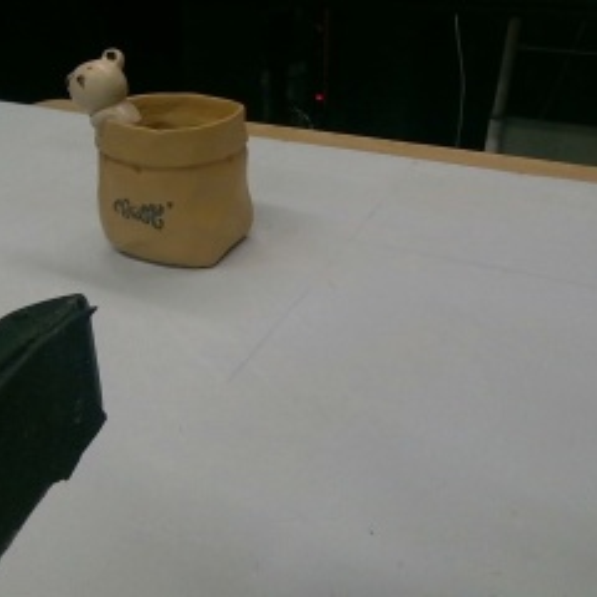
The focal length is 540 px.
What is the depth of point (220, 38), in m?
1.454
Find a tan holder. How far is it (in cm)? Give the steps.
Position in the image: (172, 157)
Endpoints: (100, 180), (245, 180)
Span in the image = 245 - 100 = 145 px
Physical span ≈ 7.5 cm
Distance = focal length · physical span / span in the image = 540 · 7.5 / 145 = 27.9 cm
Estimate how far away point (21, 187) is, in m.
0.395
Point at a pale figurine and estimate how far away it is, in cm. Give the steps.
Position in the image: (95, 80)
Endpoints: (73, 100), (126, 84)
Span in the image = √((126 - 73)² + (100 - 84)²) = 55 px
Physical span ≈ 2.6 cm
Distance = focal length · physical span / span in the image = 540 · 2.6 / 55 = 25.5 cm
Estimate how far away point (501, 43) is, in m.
1.485
